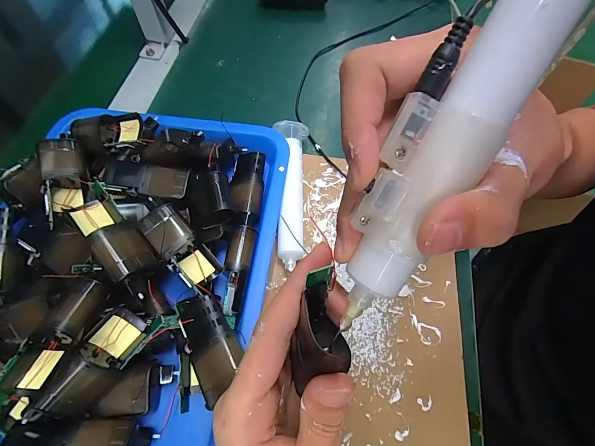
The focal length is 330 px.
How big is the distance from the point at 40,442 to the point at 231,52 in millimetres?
482

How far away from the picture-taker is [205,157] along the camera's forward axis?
1.101 feet

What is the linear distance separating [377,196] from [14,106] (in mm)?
913

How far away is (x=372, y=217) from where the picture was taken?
0.408 feet

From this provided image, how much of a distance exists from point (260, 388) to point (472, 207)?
0.366ft

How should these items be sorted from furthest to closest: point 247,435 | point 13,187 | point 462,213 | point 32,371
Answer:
1. point 13,187
2. point 32,371
3. point 247,435
4. point 462,213

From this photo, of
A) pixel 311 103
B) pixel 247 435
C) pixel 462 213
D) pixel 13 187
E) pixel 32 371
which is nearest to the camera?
pixel 462 213

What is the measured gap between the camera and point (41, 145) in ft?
0.973

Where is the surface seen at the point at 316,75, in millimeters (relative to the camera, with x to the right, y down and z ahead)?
(27, -206, 456)

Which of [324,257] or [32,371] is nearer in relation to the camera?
[324,257]

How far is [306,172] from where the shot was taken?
0.377 meters

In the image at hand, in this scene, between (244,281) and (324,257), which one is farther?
(244,281)

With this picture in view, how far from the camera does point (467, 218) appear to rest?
10.6cm

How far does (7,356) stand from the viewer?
252mm

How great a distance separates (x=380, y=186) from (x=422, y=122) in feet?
0.086

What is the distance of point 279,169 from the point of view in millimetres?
333

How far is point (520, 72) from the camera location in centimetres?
10.5

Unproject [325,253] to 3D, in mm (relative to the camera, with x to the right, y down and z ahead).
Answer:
(12, 14, 146)

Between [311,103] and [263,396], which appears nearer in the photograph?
[263,396]

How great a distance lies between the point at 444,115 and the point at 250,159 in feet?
0.858

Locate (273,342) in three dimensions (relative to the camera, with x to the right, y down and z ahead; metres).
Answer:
(-0.011, 0.052, 0.144)

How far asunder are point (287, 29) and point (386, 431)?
1.816 ft

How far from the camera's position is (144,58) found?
0.469 meters
